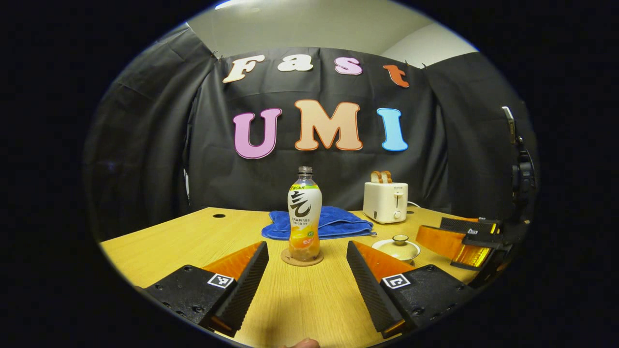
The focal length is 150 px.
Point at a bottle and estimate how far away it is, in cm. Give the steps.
Pixel: (303, 192)
Edges: (289, 213), (319, 213)
Span in pixels = 319 - 289 = 30 px
Physical span ≈ 5.0 cm
Distance from the camera = focal length * physical span / span in pixels = 150 * 5.0 / 30 = 25.0 cm
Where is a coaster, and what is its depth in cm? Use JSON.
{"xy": [287, 257], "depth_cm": 26.4}
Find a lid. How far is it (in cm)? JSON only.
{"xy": [396, 247], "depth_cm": 19.6}
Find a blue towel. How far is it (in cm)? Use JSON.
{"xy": [340, 224], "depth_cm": 41.0}
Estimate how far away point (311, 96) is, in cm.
73.6
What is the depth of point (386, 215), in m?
0.460
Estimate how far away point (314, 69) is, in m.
0.746
